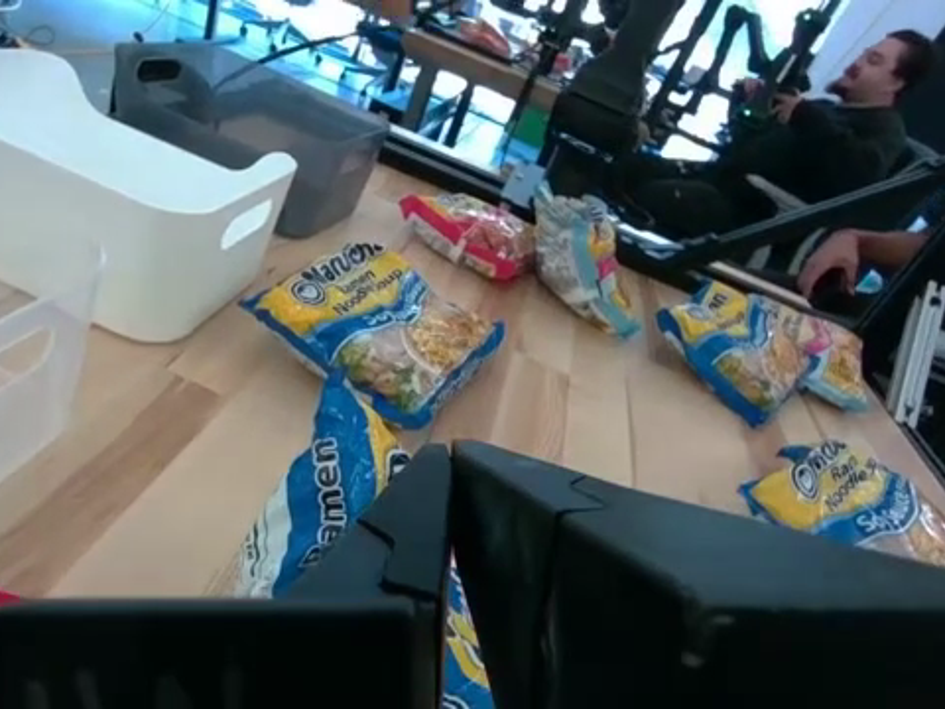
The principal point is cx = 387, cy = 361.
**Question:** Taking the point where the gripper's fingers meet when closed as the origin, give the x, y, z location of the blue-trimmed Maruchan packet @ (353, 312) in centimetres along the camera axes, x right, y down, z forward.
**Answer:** (-3.0, -4.7, 25.5)

